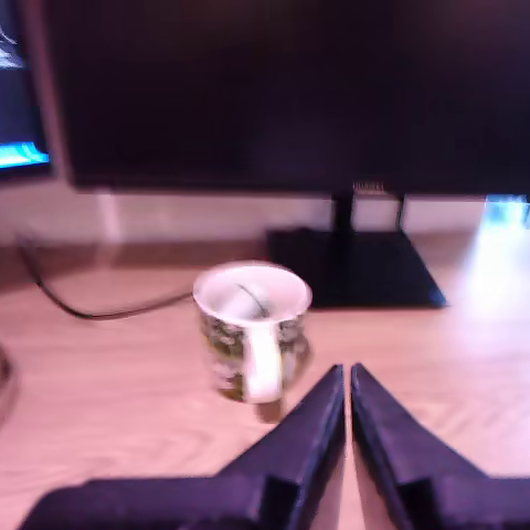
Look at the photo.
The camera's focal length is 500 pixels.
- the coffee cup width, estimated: 7cm.
